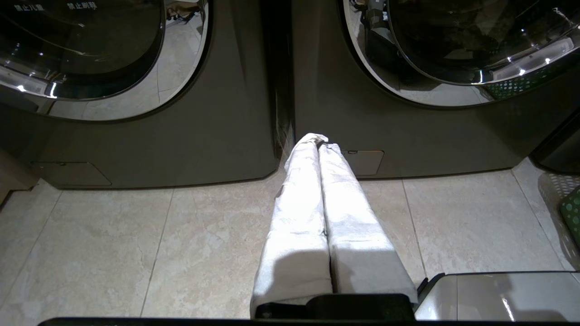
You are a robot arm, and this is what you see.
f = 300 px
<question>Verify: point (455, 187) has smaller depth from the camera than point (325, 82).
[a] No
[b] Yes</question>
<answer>[a] No</answer>
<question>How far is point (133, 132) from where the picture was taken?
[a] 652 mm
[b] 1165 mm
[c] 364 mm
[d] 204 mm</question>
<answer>[a] 652 mm</answer>
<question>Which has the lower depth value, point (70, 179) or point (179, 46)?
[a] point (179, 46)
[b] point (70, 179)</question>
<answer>[a] point (179, 46)</answer>
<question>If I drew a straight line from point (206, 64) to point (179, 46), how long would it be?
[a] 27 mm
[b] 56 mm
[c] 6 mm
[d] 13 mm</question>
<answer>[b] 56 mm</answer>
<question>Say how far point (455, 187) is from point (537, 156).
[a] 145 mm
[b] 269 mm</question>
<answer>[b] 269 mm</answer>
